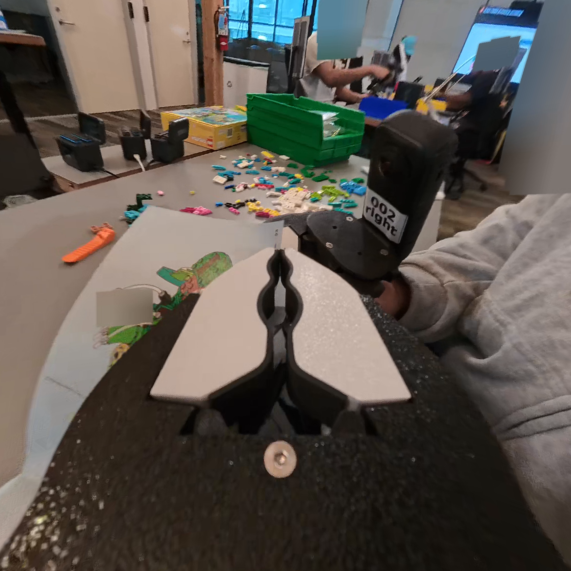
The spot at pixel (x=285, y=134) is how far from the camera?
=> ~28.4 in
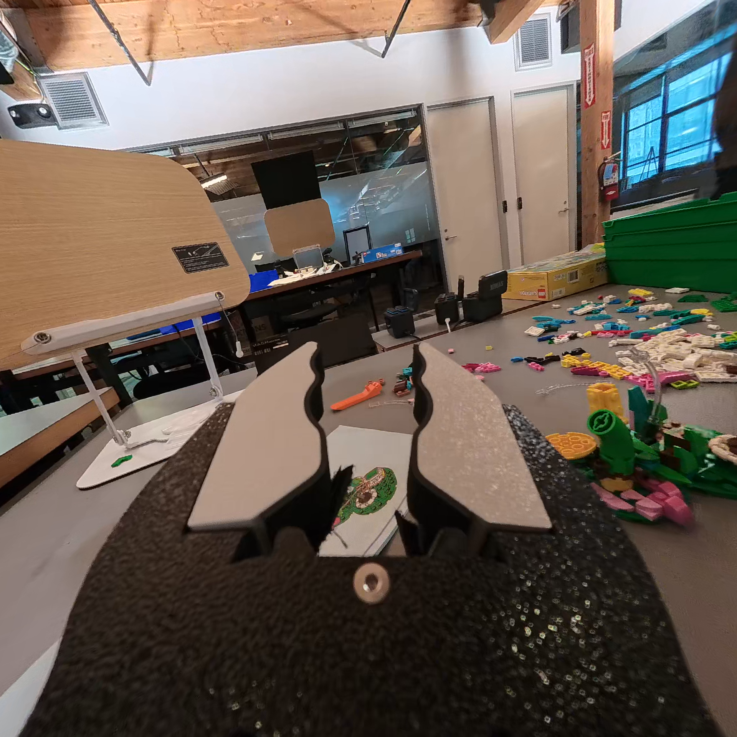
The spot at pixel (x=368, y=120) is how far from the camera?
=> ~142.6 in
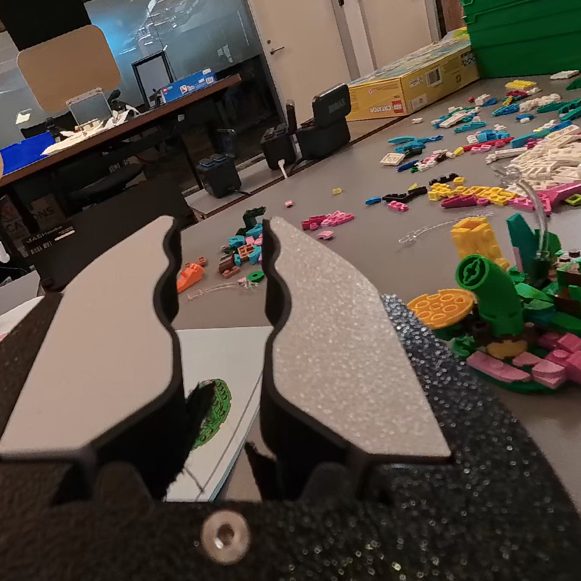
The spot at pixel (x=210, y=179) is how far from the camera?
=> ~23.8 in
